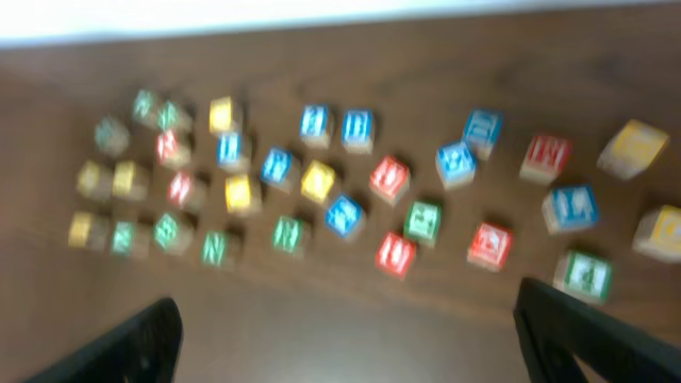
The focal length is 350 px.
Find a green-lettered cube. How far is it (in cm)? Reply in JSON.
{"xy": [421, 223], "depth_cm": 33.1}
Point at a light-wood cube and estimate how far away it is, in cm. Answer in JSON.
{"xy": [131, 175], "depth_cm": 45.2}
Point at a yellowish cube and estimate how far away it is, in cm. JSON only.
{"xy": [320, 175], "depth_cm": 37.5}
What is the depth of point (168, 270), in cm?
43.1
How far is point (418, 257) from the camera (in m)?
0.35
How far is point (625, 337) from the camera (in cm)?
6.2
